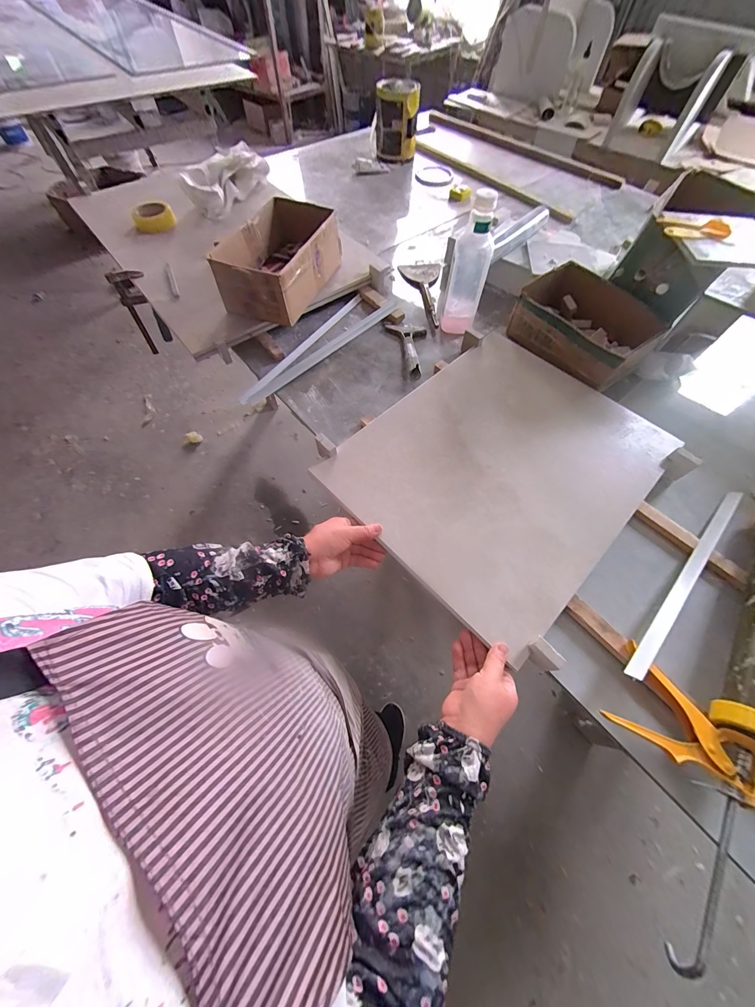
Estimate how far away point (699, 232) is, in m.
0.546
